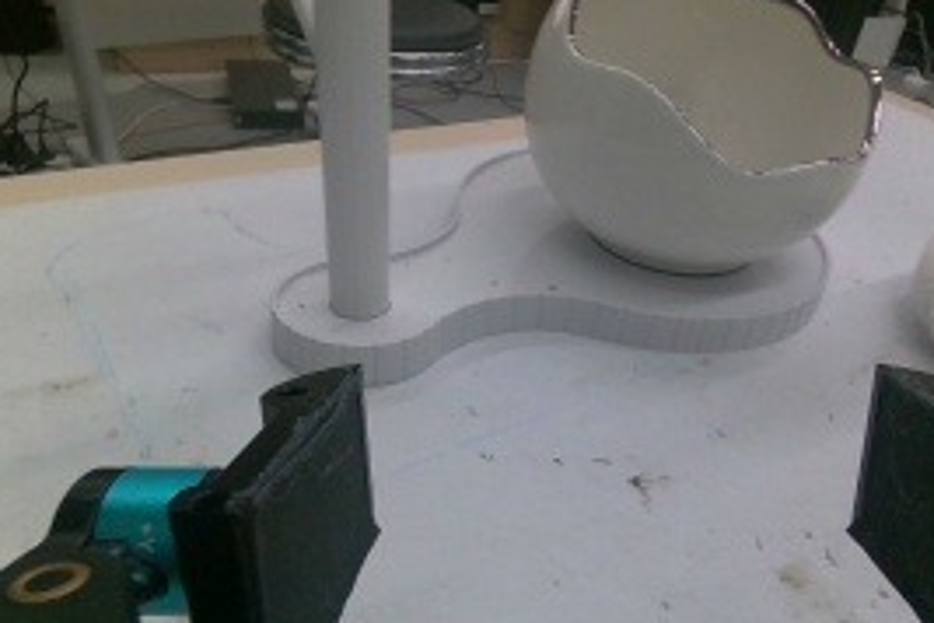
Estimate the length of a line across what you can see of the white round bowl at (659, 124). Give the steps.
Physical span ≈ 13.2 cm
Opposite edges: (529, 131), (876, 131)
Span in pixels = 876 − 529 = 347 px
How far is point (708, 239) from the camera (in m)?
0.278
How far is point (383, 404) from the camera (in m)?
0.245
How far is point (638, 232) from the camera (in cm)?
28.3
